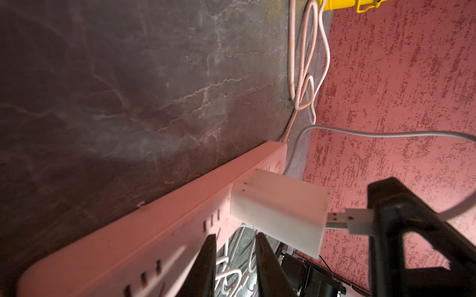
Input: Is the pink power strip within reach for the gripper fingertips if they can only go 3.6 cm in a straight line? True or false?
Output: False.
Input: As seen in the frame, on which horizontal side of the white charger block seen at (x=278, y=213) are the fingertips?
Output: Left.
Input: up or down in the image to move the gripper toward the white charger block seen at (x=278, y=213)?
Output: Up.
